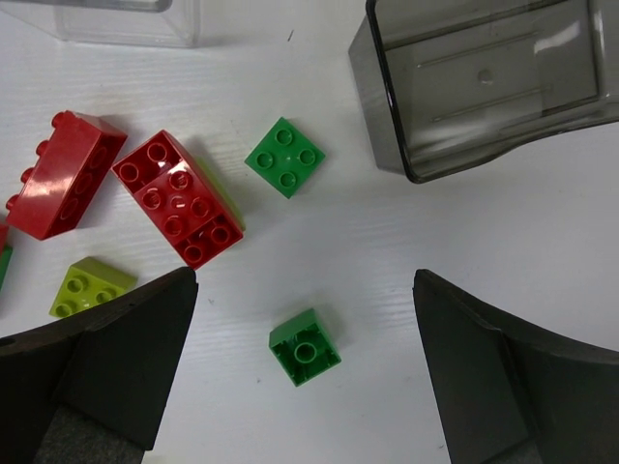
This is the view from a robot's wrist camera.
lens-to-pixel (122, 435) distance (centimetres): 9.6
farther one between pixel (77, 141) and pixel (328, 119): pixel (328, 119)
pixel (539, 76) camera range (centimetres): 22.7
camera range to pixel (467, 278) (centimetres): 24.7
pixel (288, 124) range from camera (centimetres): 20.0
